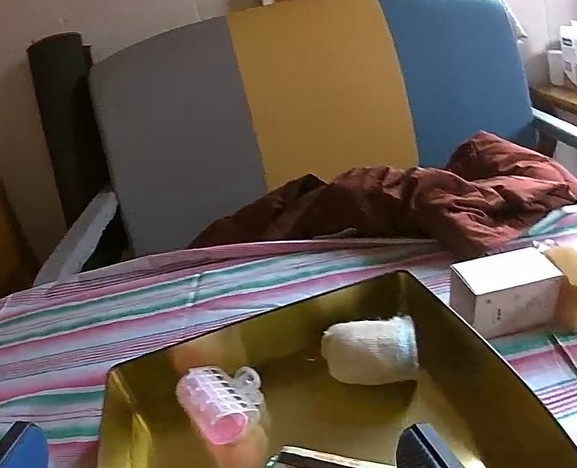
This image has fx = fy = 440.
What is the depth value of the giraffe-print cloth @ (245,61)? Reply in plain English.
I can't spot any giraffe-print cloth.
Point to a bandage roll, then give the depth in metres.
(369,349), 0.317 metres
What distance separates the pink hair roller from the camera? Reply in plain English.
The camera is separated from the pink hair roller by 0.299 metres.
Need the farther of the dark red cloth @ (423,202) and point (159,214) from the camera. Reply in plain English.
Between point (159,214) and the dark red cloth @ (423,202), the one that lies farther from the camera is point (159,214).
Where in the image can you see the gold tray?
(536,406)
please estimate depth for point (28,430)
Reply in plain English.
Point (28,430) has a depth from the camera of 0.088 metres.
